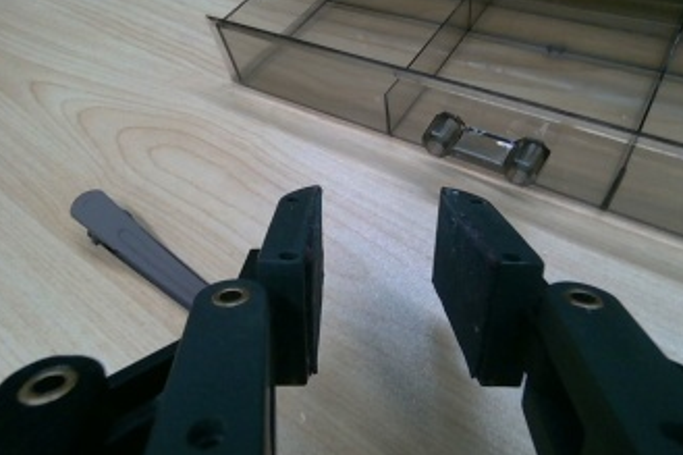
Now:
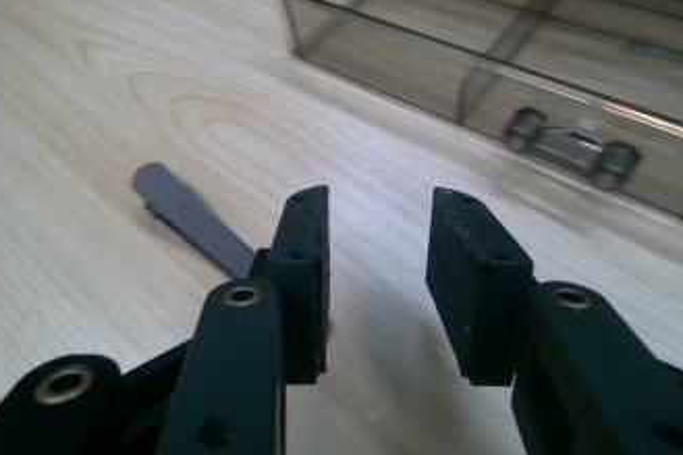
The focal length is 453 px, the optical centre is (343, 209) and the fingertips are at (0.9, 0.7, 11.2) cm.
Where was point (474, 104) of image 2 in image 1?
[403, 115]
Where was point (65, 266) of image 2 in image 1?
[7, 298]
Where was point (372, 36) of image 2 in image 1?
[309, 59]
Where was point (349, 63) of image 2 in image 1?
[289, 86]
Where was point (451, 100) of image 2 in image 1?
[381, 113]
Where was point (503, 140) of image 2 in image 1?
[424, 145]
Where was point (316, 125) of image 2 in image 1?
[255, 146]
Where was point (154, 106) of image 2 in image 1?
[101, 139]
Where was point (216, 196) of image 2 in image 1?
[157, 219]
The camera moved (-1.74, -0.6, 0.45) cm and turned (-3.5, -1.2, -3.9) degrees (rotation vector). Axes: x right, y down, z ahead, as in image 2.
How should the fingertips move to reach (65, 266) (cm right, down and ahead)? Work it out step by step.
Match in image 1: (7, 298)
Lens distortion: small
Without the rotation = (7, 298) rotated by (3.5, 1.2, 3.9) degrees = (20, 246)
Parallax in x = 20 - 65 = -45 px
Pixels from centre = 20 - 343 = -323 px
Depth = (focal length * move right - pixels from centre * move ahead) / parallax = (453 * (-1.74) - (-323) * 0.45) / (-45) = (-788.22 - (-145.35)) / (-45) = -642.87 / (-45) = 14.3 cm
Right of the camera = (x - centre x) * depth / focal length = (65 - 343) * 14.3 / 453 = -8.8 cm
Down from the camera = (y - centre y) * depth / focal length = (266 - 209) * 14.3 / 453 = 1.8 cm
Offset = (right, down, depth) - fingertips = (-8.8, 1.8, 14.3) - (0.9, 0.7, 11.2) = (-9.7, 1.1, 3.1) cm
Between the fingers? no
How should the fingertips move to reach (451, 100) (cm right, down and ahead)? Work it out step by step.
Match in image 1: (381, 113)
Lens distortion: small
Without the rotation = (381, 113) rotated by (3.5, 1.2, 3.9) degrees = (399, 87)
Parallax in x = 399 - 451 = -52 px
Pixels from centre = 399 - 343 = 56 px
Depth = (focal length * move right - pixels from centre * move ahead) / parallax = (453 * (-1.74) - 56 * 0.45) / (-52) = (-788.22 - 25.2) / (-52) = -813.42 / (-52) = 15.6 cm
Right of the camera = (x - centre x) * depth / focal length = (451 - 343) * 15.6 / 453 = 3.7 cm
Down from the camera = (y - centre y) * depth / focal length = (100 - 209) * 15.6 / 453 = -3.8 cm
Offset = (right, down, depth) - fingertips = (3.7, -3.8, 15.6) - (0.9, 0.7, 11.2) = (2.8, -4.5, 4.4) cm
Between the fingers? no
